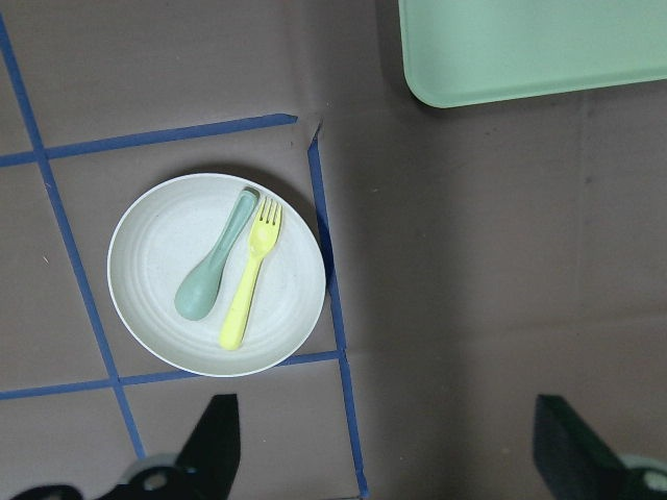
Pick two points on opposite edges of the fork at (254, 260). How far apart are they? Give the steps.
Actual size ≈ 15.6 cm
Edges: (226, 348), (274, 201)
Size in pixels = √((274 - 226)² + (348 - 201)²) = 155 px
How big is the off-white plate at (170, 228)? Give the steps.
Actual size ≈ 20.8 cm
Edges: (107, 275), (324, 275)
Size in pixels = 324 - 107 = 217 px
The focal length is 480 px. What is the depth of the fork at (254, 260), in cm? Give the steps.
Depth = focal length · actual size / size in pixels = 480 · 15.6 / 155 = 48.3 cm
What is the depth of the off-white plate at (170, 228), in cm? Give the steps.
Depth = focal length · actual size / size in pixels = 480 · 20.8 / 217 = 46.0 cm
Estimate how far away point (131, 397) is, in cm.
50.9
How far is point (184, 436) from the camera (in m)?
0.527
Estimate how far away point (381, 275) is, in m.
0.469
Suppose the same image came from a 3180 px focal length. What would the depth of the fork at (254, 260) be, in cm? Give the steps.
Depth = focal length · actual size / size in pixels = 3180 · 15.6 / 155 = 320.1 cm
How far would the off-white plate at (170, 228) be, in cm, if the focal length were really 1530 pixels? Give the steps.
Depth = focal length · actual size / size in pixels = 1530 · 20.8 / 217 = 146.7 cm
